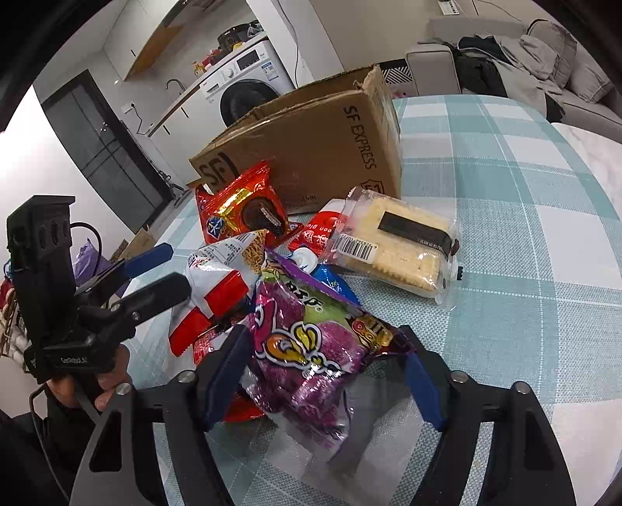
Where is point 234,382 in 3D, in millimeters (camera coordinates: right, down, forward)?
(-35, 46, 85)

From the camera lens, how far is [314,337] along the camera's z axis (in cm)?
10.7

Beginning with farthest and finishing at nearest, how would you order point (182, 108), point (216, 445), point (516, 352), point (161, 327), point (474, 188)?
1. point (182, 108)
2. point (161, 327)
3. point (474, 188)
4. point (216, 445)
5. point (516, 352)

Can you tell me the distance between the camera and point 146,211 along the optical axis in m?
2.39

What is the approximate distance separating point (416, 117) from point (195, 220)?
1.523 feet

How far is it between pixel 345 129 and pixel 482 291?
0.16m

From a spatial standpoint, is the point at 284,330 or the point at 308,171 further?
the point at 308,171

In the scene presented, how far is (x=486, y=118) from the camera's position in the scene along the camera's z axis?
0.891ft

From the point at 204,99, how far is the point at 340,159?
88.83 inches

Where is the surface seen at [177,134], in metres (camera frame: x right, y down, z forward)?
(-1.647, -1.524, 2.021)

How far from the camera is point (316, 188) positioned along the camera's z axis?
232mm

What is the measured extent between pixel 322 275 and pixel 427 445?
0.13 metres

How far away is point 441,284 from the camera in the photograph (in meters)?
0.14

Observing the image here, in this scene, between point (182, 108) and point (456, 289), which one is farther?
point (182, 108)

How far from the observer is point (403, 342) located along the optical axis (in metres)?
0.10

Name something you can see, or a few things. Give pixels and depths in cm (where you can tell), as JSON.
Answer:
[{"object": "crinkled purple foil snack bag", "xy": [311, 350], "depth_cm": 10.4}, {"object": "open brown cardboard box", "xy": [311, 140], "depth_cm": 18.6}, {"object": "small blue wrapper", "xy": [330, 282]}, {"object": "red foil cookie pouch", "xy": [245, 209], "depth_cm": 22.1}, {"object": "white washing machine", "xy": [248, 85], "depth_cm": 128.5}]

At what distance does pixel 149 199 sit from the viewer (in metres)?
2.40

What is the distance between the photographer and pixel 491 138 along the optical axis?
233 mm
